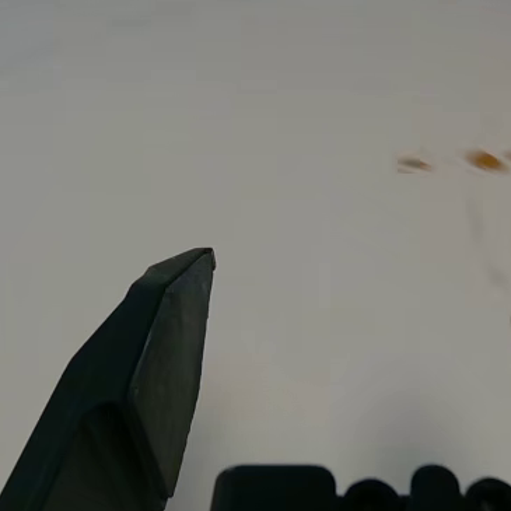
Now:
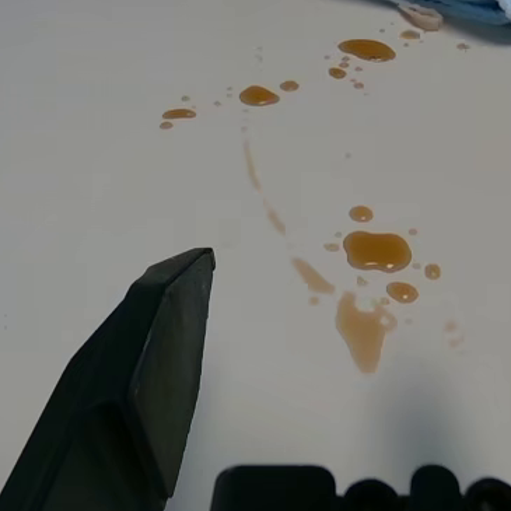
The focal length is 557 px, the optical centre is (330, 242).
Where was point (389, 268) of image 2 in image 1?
out of view
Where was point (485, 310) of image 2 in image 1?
out of view
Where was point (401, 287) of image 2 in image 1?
out of view
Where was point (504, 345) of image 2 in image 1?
out of view
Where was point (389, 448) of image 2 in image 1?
out of view
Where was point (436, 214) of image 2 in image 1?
out of view
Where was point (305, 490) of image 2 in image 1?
on the gripper
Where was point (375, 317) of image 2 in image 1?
out of view
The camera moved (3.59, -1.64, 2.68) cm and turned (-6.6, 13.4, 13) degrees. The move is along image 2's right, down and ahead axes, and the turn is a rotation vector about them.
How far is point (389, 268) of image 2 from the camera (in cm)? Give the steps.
Same point in image 1: out of view, so can't triangulate
Estimated depth ~ 22.9 cm
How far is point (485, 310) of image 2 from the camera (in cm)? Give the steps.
Same point in image 1: out of view, so can't triangulate
Estimated depth ~ 21.8 cm
